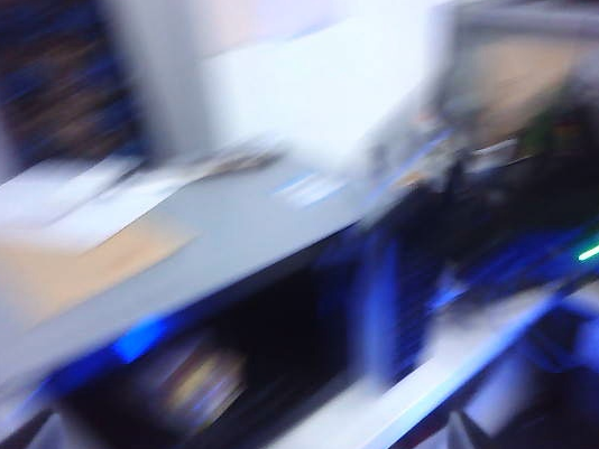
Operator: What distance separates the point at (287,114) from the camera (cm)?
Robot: 93.3 centimetres.
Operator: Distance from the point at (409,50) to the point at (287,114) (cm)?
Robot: 36.2 centimetres.
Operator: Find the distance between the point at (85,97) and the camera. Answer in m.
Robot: 0.767 metres.
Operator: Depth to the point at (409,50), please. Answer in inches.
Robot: 43.6 inches.
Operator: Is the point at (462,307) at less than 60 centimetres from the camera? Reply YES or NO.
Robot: NO.
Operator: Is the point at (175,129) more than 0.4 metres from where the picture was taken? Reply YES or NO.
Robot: YES.
